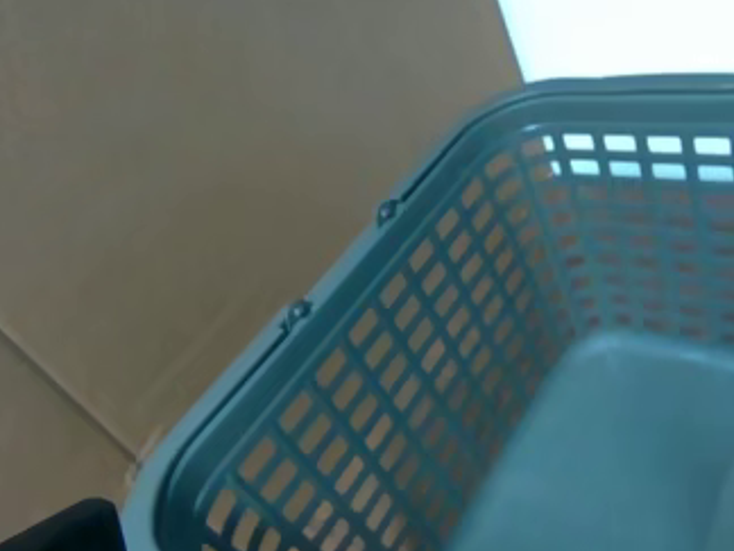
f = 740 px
<question>Report the depth value at the point at x=701, y=41.</question>
<answer>71 centimeters or so.</answer>
<question>Tell me the distance from the camera to the point at x=277, y=459.</question>
<answer>That's 45 centimeters.</answer>
<question>How much distance separates the camera from the point at x=732, y=55?</question>
<answer>Around 70 centimeters.</answer>
<question>Figure out whether the point at x=508, y=545 or the point at x=284, y=527 is nearer the camera.</question>
<answer>The point at x=284, y=527 is nearer.</answer>
<question>Has the point at x=82, y=37 got more than 25 centimeters of space between it and the camera?</question>
<answer>Yes</answer>
<question>Measure how far the point at x=277, y=459 and the point at x=701, y=41 are from each other.</question>
<answer>About 59 centimeters apart.</answer>
<question>What's the camera depth reading for the point at x=680, y=309?</question>
<answer>Maybe 61 centimeters.</answer>
<question>Calculate the distance from the point at x=82, y=37 to the point at x=284, y=527.</question>
<answer>approx 34 centimeters</answer>
